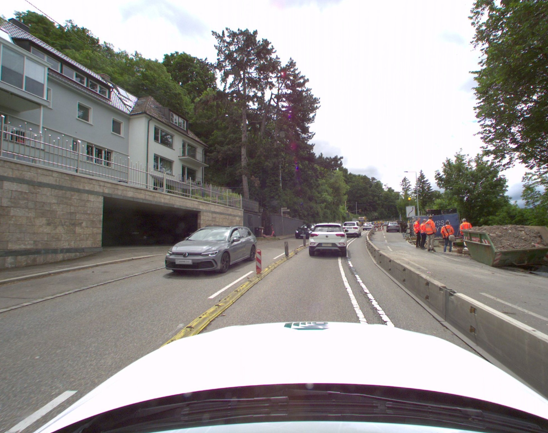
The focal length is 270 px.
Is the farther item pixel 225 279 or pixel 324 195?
pixel 324 195

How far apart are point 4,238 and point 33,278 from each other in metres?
2.37

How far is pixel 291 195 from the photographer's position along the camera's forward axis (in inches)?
1369

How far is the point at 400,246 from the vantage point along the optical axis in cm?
1631

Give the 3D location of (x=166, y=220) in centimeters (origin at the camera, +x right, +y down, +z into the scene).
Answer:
(-960, 34, 2563)

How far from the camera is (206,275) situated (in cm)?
817

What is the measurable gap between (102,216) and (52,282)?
16.3ft

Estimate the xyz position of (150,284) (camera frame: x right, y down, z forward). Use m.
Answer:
(-3.09, 1.70, 7.21)

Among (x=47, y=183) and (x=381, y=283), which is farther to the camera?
(x=47, y=183)

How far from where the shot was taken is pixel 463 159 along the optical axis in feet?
81.6

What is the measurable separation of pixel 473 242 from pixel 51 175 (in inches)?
626

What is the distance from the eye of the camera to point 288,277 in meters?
7.54

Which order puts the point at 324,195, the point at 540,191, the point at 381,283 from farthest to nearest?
the point at 324,195, the point at 540,191, the point at 381,283

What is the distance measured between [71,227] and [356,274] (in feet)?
33.4

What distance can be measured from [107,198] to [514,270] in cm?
1575

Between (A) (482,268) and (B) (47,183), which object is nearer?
(A) (482,268)

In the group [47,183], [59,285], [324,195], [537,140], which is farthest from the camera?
[324,195]

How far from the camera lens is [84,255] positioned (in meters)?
10.9

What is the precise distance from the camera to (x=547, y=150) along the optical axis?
1222cm

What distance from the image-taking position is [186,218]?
24612 mm

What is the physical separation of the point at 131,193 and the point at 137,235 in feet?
24.3

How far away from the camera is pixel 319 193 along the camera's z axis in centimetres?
5931

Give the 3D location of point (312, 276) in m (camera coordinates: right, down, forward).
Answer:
(1.16, 1.71, 7.68)
